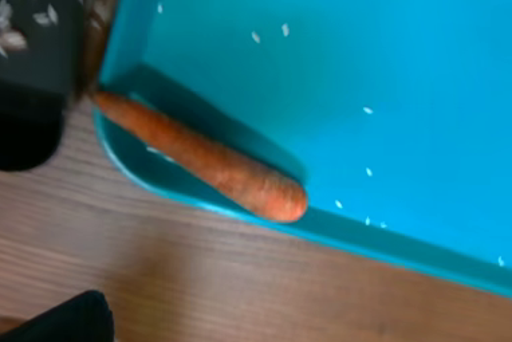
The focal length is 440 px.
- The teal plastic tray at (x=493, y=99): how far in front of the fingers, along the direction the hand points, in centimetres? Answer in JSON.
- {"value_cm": 18.3}
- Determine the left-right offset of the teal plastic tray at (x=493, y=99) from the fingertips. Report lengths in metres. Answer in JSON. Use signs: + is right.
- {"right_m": 0.105}
